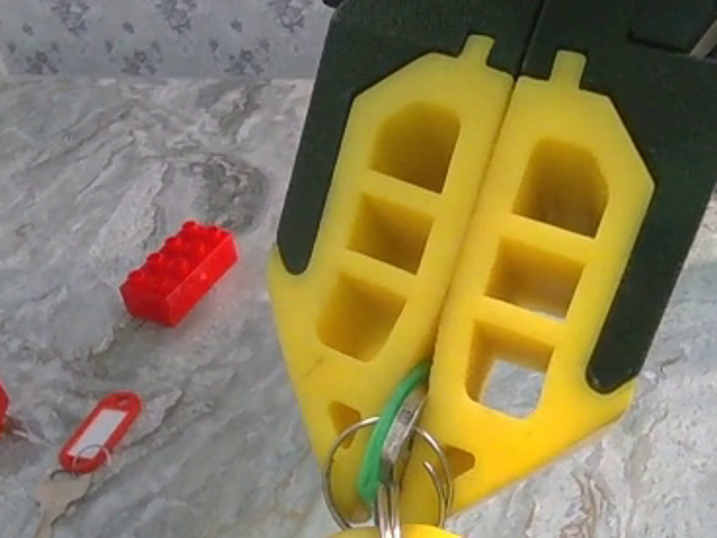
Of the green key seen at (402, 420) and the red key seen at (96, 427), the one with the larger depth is the red key.
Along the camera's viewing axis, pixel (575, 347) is 0.09 m out.
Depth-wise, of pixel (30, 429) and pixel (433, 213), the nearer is pixel (433, 213).
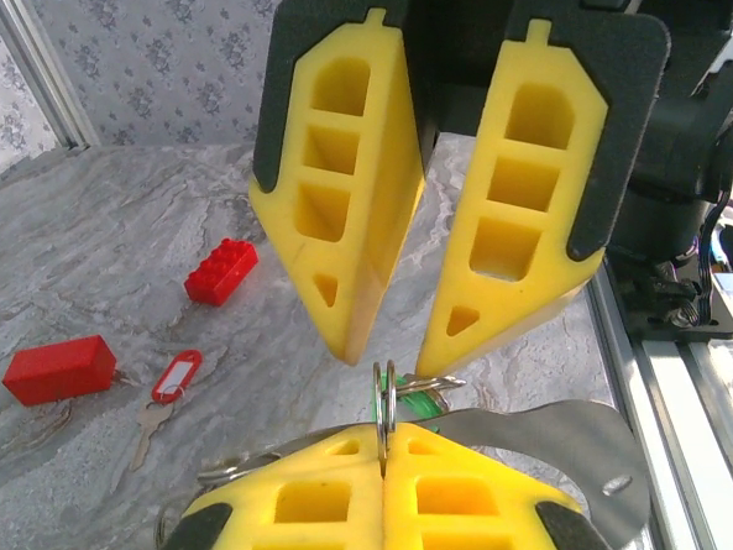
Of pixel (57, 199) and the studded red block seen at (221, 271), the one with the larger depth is pixel (57, 199).
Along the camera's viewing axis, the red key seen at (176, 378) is 0.35 m out.
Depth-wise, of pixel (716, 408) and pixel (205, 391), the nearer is pixel (716, 408).
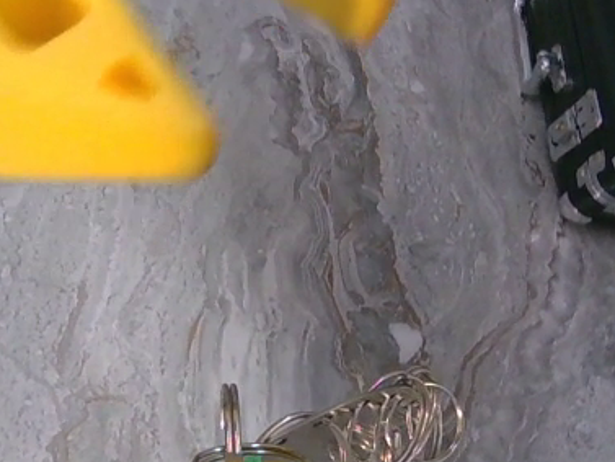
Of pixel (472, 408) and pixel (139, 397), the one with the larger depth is pixel (472, 408).
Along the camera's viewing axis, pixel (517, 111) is 0.45 m out.
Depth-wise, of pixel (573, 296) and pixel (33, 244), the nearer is pixel (33, 244).
